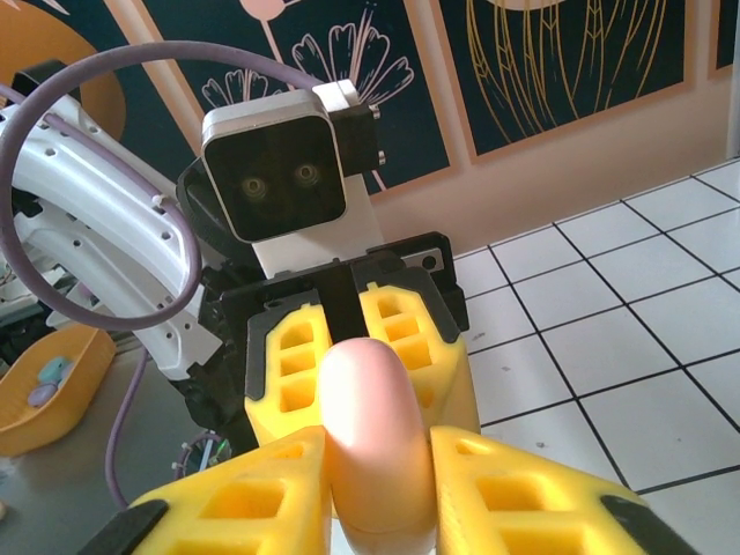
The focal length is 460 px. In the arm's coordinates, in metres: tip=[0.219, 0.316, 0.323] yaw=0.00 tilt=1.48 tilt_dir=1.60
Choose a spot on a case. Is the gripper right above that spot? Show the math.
Case: pixel (370, 429)
Going straight down, the gripper lands at: (379, 450)
Error right in the picture ≈ 0.003 m
Error up in the picture ≈ -0.005 m, after correcting for the viewing angle (in raw pixels, the point is above the landing spot)
Picture right, in the arm's axes = (cos(yaw), sin(yaw)) = (cos(0.00), sin(0.00)) = (1.000, 0.000)
Picture up, in the arm's axes = (-sin(yaw), cos(yaw)) = (0.000, 1.000)
Move = error right * picture right + error up * picture up = 0.003 * (1.000, 0.000) + (-0.005) * (0.000, 1.000) = (0.003, -0.005) m
Target = tip + move = (0.219, 0.316) + (0.003, -0.005) = (0.222, 0.311) m
Distance to move = sqrt(0.003^2 + (-0.005)^2) = 0.006 m
Lined up (within 0.02 m)? 0.006 < 0.02, so yes
